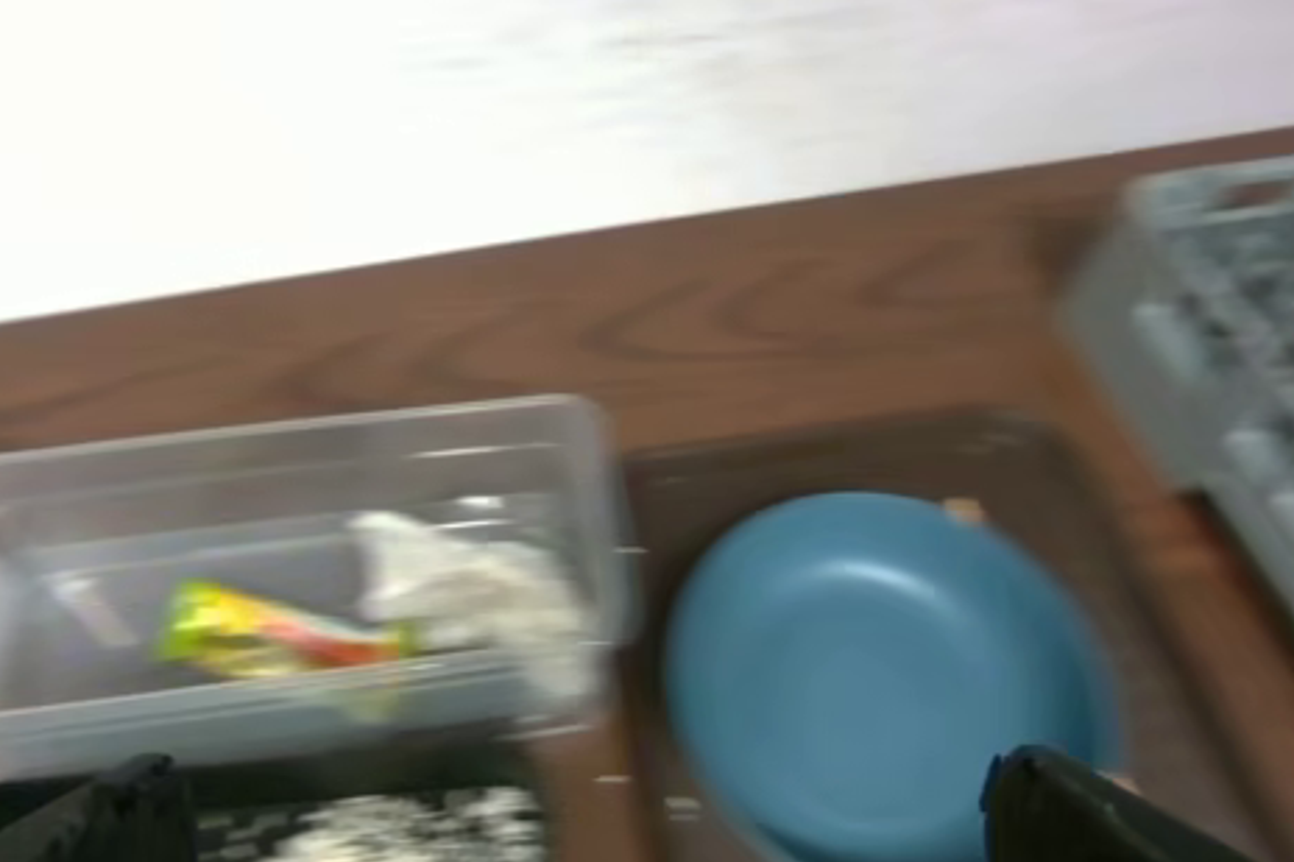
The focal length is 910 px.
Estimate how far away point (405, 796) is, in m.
0.433
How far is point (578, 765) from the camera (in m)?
0.446
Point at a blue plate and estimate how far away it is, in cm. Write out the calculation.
Position in the image: (885, 654)
Edge pixels: (755, 844), (1008, 543)
Size in the image = sqrt((1008 - 755)^2 + (844 - 543)^2) = 393 px
Real size: about 19.7 cm
Distance from the camera = focal length * real size / size in the image = 910 * 19.7 / 393 = 45.6 cm
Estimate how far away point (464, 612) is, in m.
0.459
